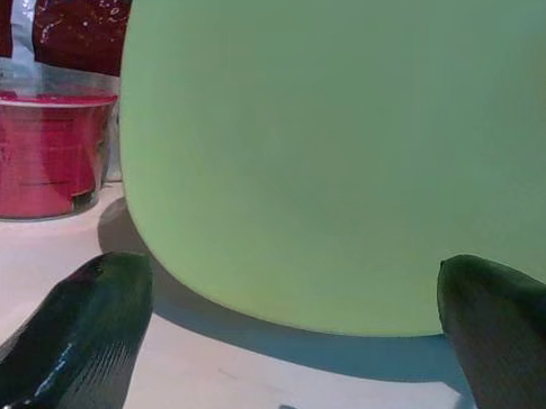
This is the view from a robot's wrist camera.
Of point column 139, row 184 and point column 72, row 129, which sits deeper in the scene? Point column 72, row 129.
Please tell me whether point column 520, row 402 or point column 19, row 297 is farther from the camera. Point column 19, row 297.
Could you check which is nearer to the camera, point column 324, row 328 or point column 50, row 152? Point column 324, row 328.
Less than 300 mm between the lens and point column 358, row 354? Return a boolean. True
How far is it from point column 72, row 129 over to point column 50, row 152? 22 mm.
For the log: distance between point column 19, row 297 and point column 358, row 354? 170 mm.
